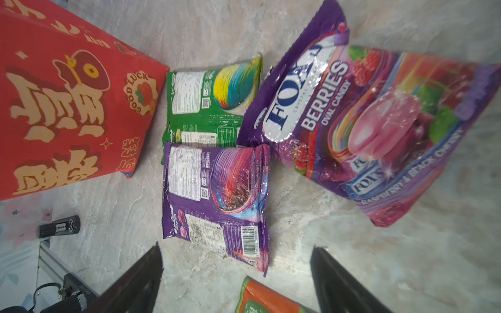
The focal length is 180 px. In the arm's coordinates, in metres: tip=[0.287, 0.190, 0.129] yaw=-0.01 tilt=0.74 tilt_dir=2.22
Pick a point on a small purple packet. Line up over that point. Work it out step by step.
Small purple packet: pixel (216, 195)
Going straight down, the gripper lands at: (285, 214)
Error right in the image ~ -0.064 m
Error up in the image ~ 0.020 m
Image right, in the arm's axes = (cos(yaw), sin(yaw)) = (cos(-0.01), sin(-0.01)) = (1.000, -0.010)
Image up, in the arm's axes = (-sin(yaw), cos(yaw)) = (0.010, 1.000)
Move = error right * image right + error up * image up = -0.064 * (1.000, -0.010) + 0.020 * (0.010, 1.000) = (-0.064, 0.021) m
Goal = tip + move = (0.287, 0.190) + (-0.064, 0.021) = (0.223, 0.211) m
Length of the move = sqrt((-0.064)**2 + 0.021**2) = 0.067 m
Lined up before moving (within 0.02 m)? 0.067 >= 0.02, so no
